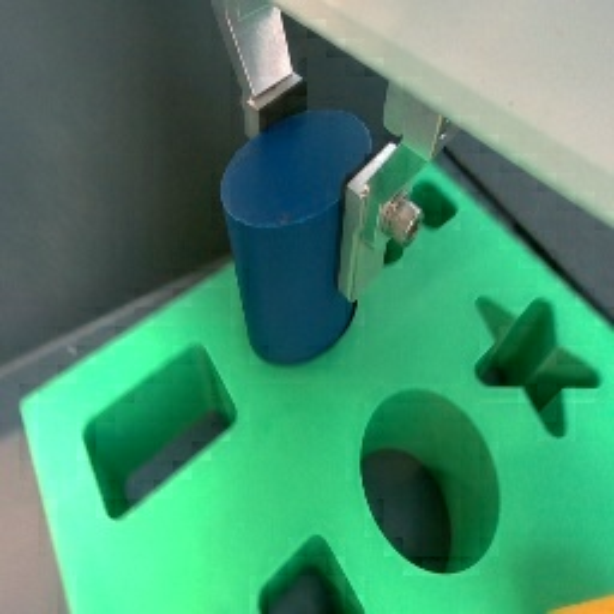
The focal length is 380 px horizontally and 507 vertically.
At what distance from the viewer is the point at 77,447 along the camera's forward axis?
0.137 metres

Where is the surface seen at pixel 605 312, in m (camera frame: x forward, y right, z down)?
(0.238, 0.196, 0.003)

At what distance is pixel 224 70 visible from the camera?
0.666ft

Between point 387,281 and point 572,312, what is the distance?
87mm

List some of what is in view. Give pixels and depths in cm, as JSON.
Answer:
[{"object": "blue peg", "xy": [293, 241], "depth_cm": 11.7}]

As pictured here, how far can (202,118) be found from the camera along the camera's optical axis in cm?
20.9

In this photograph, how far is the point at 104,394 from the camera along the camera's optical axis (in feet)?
0.483

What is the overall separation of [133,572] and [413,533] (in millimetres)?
119

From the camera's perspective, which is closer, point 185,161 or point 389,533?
point 389,533

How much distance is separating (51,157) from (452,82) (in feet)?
0.611

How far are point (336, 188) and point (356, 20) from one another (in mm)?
40

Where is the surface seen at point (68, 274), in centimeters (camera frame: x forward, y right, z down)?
(20.6, -12.8, -1.3)

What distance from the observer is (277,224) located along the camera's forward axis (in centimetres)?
11.4

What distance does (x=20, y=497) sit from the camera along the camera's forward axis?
17.5 cm

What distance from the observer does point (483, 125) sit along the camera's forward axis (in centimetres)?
7.2

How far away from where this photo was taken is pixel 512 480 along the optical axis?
13.6 cm

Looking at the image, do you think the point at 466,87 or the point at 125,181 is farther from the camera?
the point at 125,181

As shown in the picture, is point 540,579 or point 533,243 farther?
point 533,243
